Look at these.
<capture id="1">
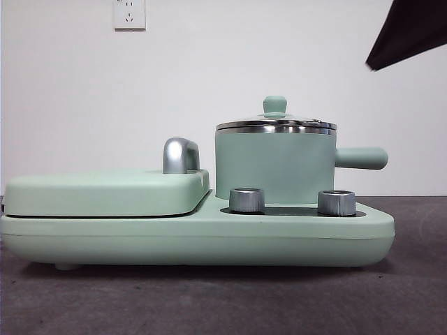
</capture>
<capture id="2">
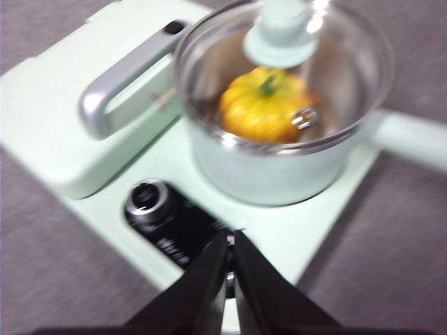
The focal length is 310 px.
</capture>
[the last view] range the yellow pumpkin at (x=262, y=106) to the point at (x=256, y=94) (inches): 0.6
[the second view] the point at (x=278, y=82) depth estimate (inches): 10.8
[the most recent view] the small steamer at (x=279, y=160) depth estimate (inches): 8.3
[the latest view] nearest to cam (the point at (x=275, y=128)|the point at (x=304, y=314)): point at (x=304, y=314)
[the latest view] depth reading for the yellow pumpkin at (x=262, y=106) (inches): 10.3
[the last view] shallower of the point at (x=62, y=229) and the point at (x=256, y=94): point at (x=256, y=94)
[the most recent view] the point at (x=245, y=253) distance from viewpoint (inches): 3.9
